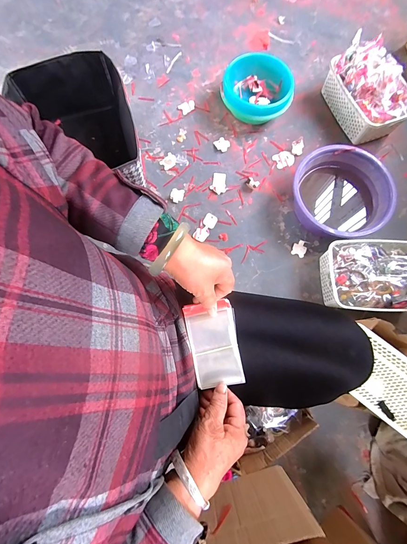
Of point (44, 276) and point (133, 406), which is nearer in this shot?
point (44, 276)

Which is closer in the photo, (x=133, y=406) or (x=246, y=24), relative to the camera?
(x=133, y=406)

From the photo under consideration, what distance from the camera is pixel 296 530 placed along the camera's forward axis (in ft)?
1.130

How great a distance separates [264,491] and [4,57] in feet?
5.218

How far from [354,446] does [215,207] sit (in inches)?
31.16

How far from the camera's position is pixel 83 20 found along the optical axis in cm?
105.9

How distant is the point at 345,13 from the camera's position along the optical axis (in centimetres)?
110.8

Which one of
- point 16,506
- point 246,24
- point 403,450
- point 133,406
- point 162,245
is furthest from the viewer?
point 246,24

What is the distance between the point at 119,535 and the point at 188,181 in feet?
2.788

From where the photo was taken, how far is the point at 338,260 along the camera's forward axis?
74.5cm

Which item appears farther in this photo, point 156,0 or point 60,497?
point 156,0

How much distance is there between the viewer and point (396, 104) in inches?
33.10

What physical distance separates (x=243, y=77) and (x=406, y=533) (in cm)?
141.6

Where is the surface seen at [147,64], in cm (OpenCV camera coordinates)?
(-21.1, -77.4, 99.3)

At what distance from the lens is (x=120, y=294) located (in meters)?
0.203

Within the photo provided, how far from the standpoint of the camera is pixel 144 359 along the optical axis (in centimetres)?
20.1

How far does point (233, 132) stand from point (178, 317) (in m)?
0.810

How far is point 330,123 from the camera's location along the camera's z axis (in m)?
0.980

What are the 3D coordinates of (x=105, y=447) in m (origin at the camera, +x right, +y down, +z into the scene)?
(-0.063, 0.112, 0.163)

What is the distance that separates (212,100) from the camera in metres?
0.972

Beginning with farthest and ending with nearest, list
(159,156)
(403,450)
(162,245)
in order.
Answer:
1. (159,156)
2. (403,450)
3. (162,245)

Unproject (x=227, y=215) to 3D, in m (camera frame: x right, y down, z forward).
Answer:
(0.076, -0.182, 0.857)

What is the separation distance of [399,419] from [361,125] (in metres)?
0.855
